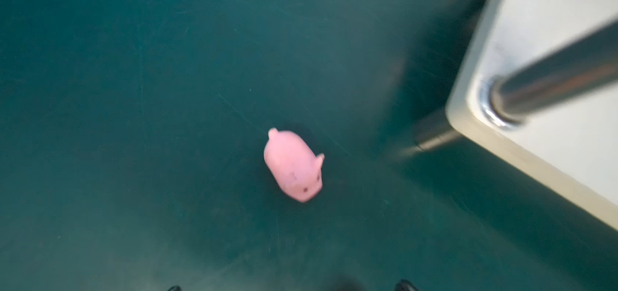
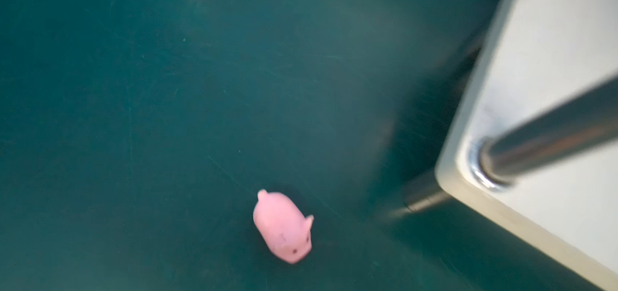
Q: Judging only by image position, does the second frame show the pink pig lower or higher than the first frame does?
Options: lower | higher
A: lower
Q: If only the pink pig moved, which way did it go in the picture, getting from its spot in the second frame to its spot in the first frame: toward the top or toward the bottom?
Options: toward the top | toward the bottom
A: toward the top
